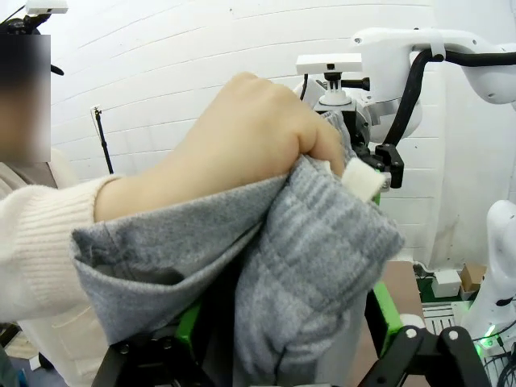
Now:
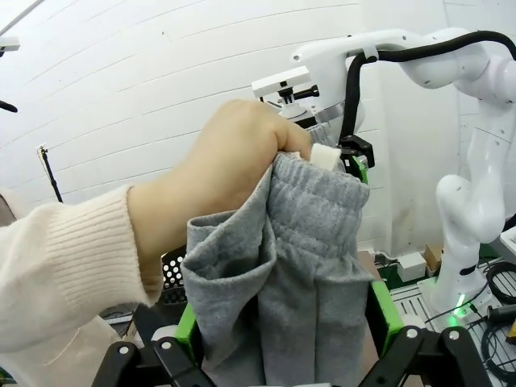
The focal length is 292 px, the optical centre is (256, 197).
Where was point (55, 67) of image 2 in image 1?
[117, 31]
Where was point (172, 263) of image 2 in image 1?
hidden
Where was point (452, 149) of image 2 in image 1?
[506, 171]
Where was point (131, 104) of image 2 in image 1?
[191, 76]
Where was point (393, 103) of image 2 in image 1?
[456, 113]
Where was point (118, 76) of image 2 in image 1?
[181, 47]
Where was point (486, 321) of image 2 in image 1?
[508, 357]
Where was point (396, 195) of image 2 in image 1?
[444, 208]
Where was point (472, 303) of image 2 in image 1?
[499, 336]
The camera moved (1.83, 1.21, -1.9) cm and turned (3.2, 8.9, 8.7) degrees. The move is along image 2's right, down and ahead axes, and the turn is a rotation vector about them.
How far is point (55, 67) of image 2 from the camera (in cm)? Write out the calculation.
In image 1: (117, 31)
Lens distortion: too large to triangulate
Estimated depth ≈ 157.3 cm
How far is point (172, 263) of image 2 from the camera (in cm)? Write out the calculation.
In image 1: hidden, so can't triangulate
Estimated depth ≈ 73.8 cm
